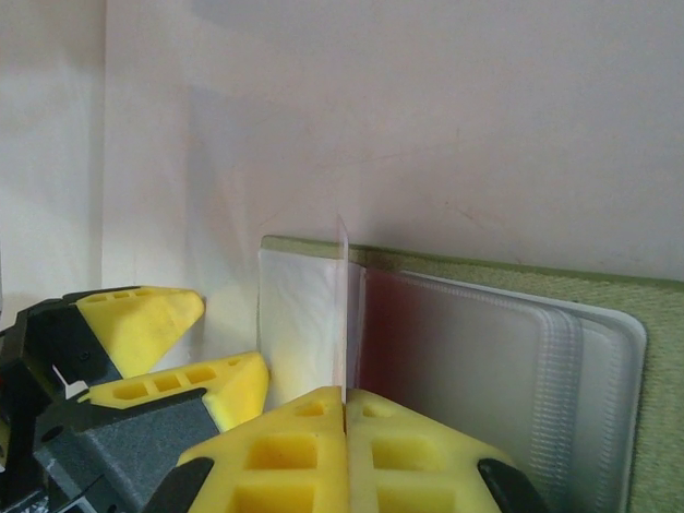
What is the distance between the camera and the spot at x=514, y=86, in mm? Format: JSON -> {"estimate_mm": 97}
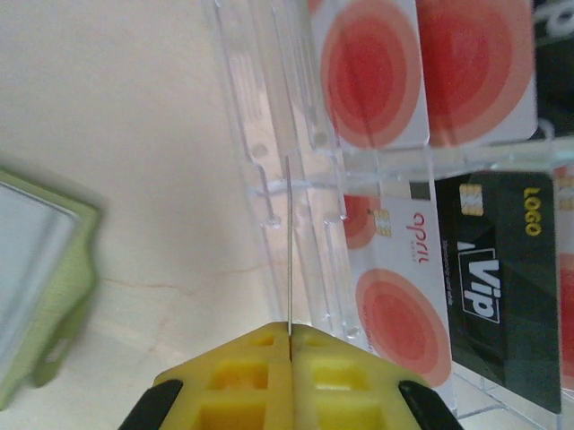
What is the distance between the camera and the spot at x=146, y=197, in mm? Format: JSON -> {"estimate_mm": 167}
